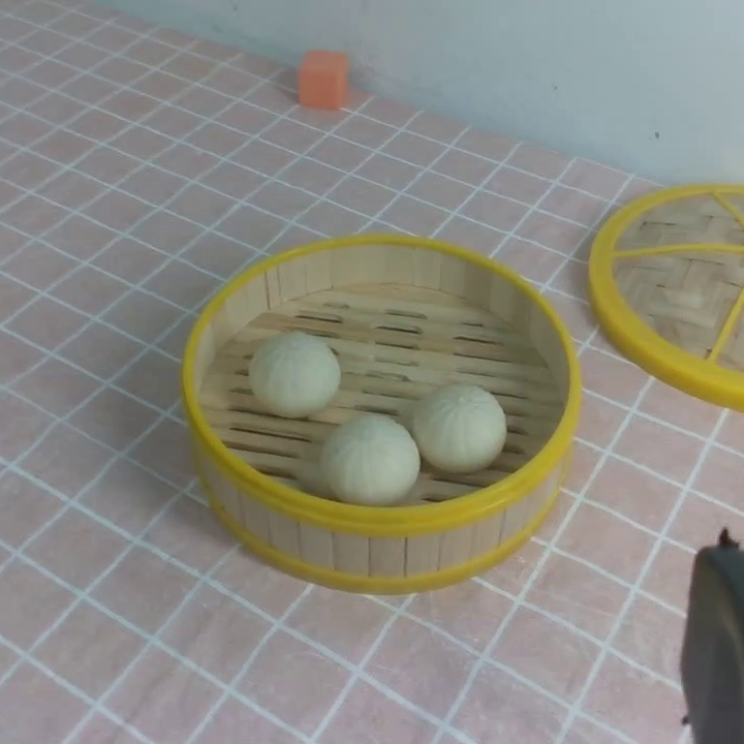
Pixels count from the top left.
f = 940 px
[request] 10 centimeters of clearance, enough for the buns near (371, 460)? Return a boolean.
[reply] True
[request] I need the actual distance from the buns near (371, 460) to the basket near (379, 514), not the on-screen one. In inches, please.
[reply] approx 1.2 inches
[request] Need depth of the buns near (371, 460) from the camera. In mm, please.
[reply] Depth: 461 millimeters.
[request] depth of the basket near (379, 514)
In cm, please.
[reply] The basket near (379, 514) sits about 44.5 centimeters away.
